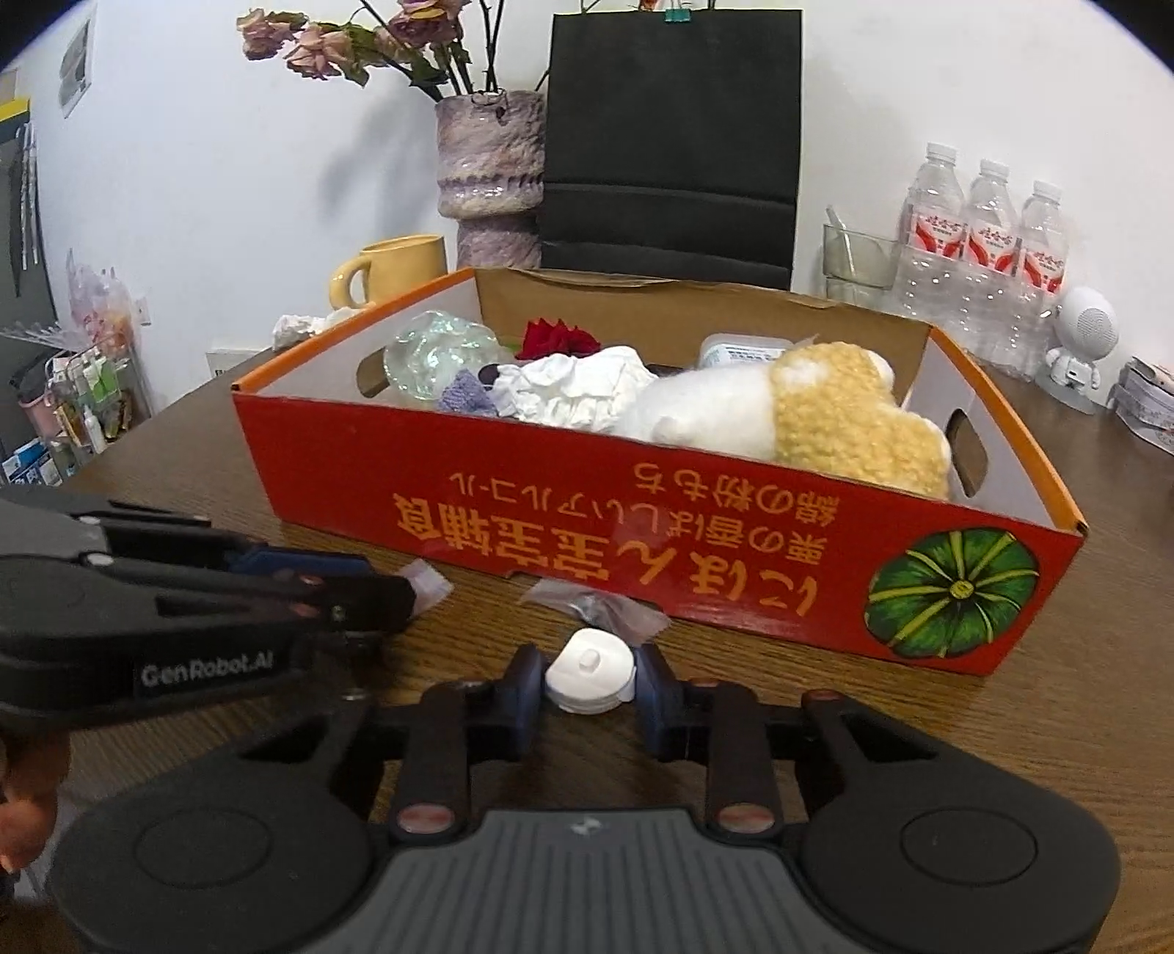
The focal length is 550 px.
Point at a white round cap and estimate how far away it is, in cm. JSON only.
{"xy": [593, 674], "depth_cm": 15.0}
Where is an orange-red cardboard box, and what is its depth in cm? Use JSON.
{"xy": [723, 541], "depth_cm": 16.1}
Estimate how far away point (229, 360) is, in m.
1.016
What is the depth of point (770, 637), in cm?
18.3
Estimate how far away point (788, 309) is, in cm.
31.2
